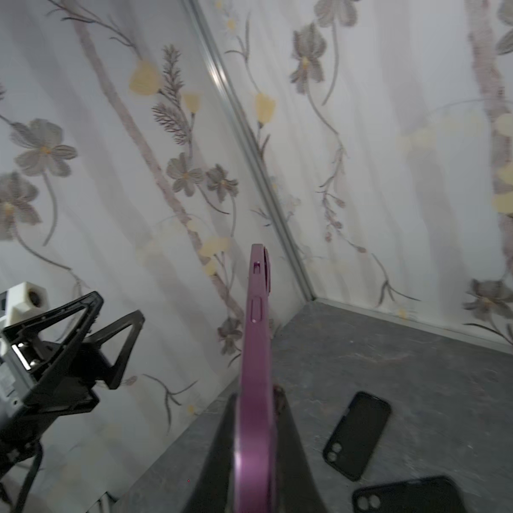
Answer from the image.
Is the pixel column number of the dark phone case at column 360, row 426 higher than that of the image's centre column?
yes

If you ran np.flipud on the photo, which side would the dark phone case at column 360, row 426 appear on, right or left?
right

